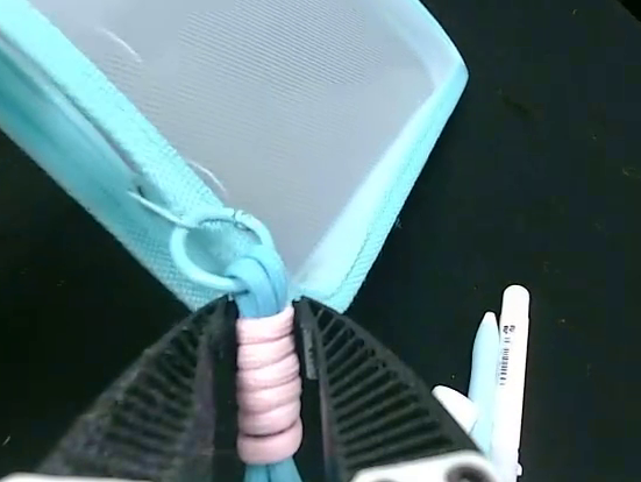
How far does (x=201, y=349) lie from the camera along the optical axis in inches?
4.12

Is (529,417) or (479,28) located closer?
(529,417)

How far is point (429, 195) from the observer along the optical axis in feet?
0.862

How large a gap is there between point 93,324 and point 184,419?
126 mm

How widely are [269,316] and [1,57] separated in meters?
0.088

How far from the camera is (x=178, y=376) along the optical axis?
0.316 ft

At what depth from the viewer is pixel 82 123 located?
0.132 m

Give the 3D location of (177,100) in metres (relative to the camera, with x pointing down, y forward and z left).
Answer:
(-0.052, 0.195, 0.053)

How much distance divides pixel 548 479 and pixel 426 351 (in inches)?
2.92

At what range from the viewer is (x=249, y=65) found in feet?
0.734

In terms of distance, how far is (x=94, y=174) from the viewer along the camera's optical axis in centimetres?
13.7

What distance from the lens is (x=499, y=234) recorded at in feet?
0.873

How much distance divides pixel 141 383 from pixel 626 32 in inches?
15.06

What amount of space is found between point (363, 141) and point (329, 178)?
31 millimetres

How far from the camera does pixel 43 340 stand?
0.623 ft

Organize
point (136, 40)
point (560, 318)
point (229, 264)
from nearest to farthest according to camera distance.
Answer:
point (229, 264) → point (136, 40) → point (560, 318)

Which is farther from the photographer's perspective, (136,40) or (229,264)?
(136,40)

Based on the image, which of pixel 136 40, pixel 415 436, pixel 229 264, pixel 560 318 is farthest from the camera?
pixel 560 318

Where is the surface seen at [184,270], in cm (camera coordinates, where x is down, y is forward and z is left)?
(0.7, 12.8, 3.3)

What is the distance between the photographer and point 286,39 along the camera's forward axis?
0.242 meters

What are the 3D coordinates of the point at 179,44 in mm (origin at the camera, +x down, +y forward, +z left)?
(-75, 202, 54)

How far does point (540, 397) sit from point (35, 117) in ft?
0.746

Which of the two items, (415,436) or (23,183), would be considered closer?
(415,436)
